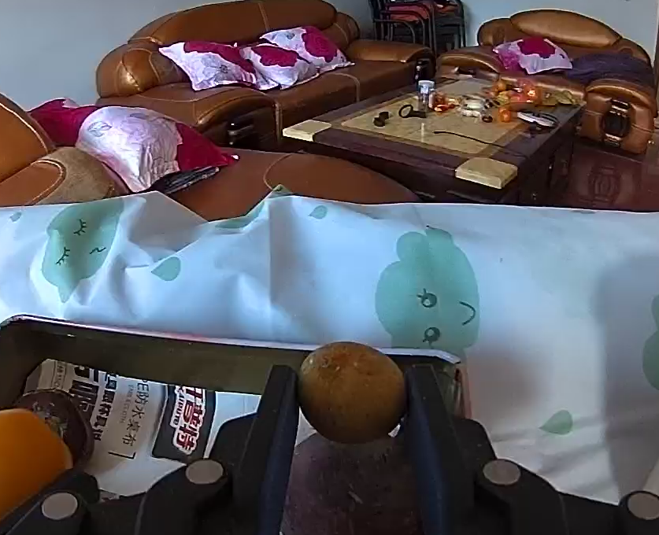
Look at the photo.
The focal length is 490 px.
Q: 3 in — is the purple round fruit at (x=353, y=517) closer than that to the camera? Write 1 for yes and 0 for no.
A: 0
Q: Estimate how far from the lens the brownish-green citrus fruit at (x=353, y=391) is. Measure in inches. Tell me briefly.
A: 4.3 in or so.
Q: Find the depth of the point at (x=548, y=103). Measure in inches. Tell me briefly.
A: 74.2 in, roughly.
Q: Is the point at (x=529, y=505) more distant from the camera than 6 in? Write 1 for yes and 0 for no.
A: 0
Q: Need depth of the point at (x=2, y=433) from the camera. Measure in inches. Tell me briefly.
A: About 4.3 in from the camera.
Q: Is the point at (x=23, y=472) nearer to the camera than the point at (x=98, y=226), or the other way round? Tell me briefly.
A: The point at (x=23, y=472), it seems.
Q: How far away does the point at (x=70, y=65) sit from the point where this was shot? Measure in inches. Tell me briefly.
A: Somewhere near 85.2 in.
Q: Camera-to-point at (x=247, y=474) range? Measure in inches. Tell me briefly.
A: Looks like 3.2 in.
